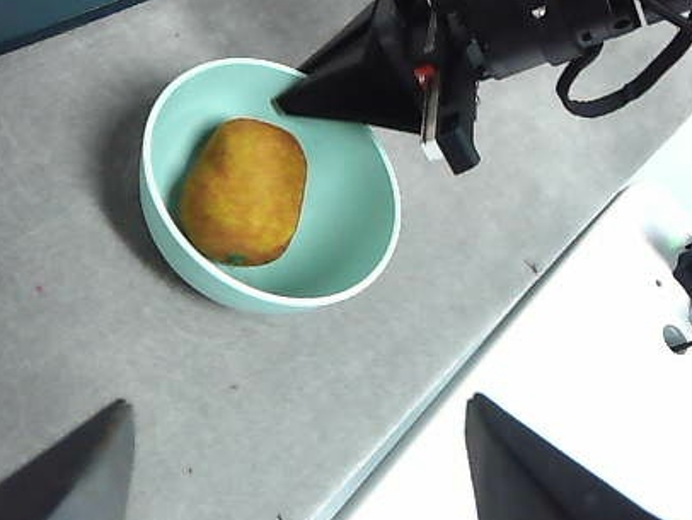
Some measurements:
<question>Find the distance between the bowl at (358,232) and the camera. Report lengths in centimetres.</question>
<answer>approx. 36.5 cm</answer>
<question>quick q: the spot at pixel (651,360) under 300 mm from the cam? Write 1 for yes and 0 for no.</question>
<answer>0</answer>
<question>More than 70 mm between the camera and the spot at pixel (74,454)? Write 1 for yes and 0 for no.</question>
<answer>1</answer>
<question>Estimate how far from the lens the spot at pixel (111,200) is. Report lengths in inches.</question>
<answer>approx. 13.7 in</answer>
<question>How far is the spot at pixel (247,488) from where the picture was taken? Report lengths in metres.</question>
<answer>approx. 0.325 m</answer>
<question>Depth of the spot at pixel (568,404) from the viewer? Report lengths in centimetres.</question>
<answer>approx. 42.8 cm</answer>
